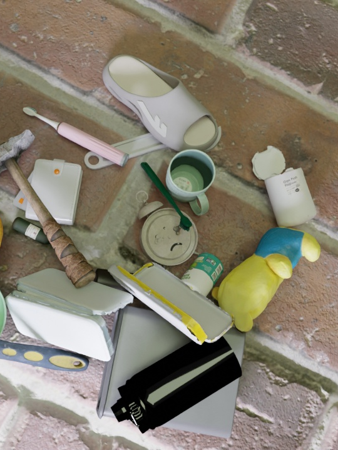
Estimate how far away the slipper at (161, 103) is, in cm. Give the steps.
Opposite edges: (115, 56), (208, 150)
Physical size across the view ≈ 25.1 cm
Size in pixels = √((208 - 115)² + (150 - 56)²) = 132 px
Focal length ≈ 570 px
Depth = focal length × physical size / size in pixels = 570 × 25.1 / 132 = 108.4 cm
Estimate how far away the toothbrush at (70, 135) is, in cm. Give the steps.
Opposite edges: (23, 108), (126, 161)
Physical size across the view ≈ 21.8 cm
Size in pixels = √((126 - 23)² + (161 - 108)²) = 116 px
Depth = focal length × physical size / size in pixels = 570 × 21.8 / 116 = 107.1 cm
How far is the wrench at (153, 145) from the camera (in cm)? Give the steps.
Opposite edges: (84, 158), (221, 134)
Physical size across the view ≈ 26.9 cm
Size in pixels = √((221 - 84)² + (158 - 134)²) = 139 px
Depth = focal length × physical size / size in pixels = 570 × 26.9 / 139 = 110.3 cm
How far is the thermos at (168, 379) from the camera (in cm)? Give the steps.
Opposite edges: (116, 419), (232, 349)
Physical size across the view ≈ 20.9 cm
Size in pixels = √((232 - 116)² + (419 - 349)²) = 135 px
Depth = focal length × physical size / size in pixels = 570 × 20.9 / 135 = 88.2 cm
